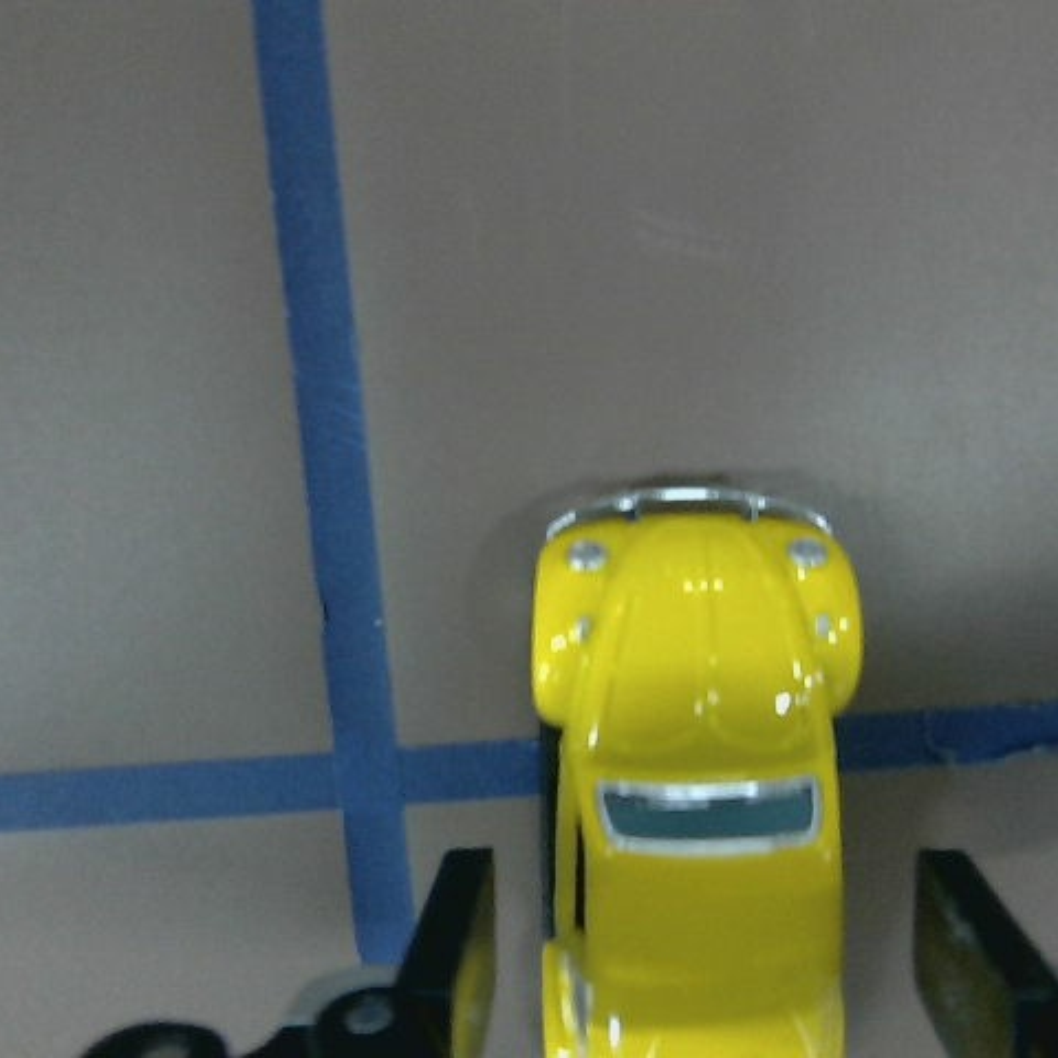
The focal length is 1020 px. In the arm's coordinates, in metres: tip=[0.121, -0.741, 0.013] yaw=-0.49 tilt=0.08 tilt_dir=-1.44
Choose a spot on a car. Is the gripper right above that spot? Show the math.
Car: pixel (697, 611)
Going straight down, the gripper lands at: (702, 898)
Error right in the image ≈ -0.001 m
Error up in the image ≈ 0.049 m
Image right, in the arm's axes = (cos(yaw), sin(yaw)) = (cos(-0.49), sin(-0.49)) = (0.882, -0.471)
Image up, in the arm's axes = (-sin(yaw), cos(yaw)) = (0.471, 0.882)
Move = error right · image right + error up · image up = -0.001 · (0.882, -0.471) + 0.049 · (0.471, 0.882) = (0.022, 0.044) m
Target = tip + move = (0.121, -0.741) + (0.022, 0.044) = (0.143, -0.697) m
Distance to move = √(0.022² + 0.044²) = 0.049 m
Lined up (within 0.02 m)? 0.049 ≥ 0.02, so no
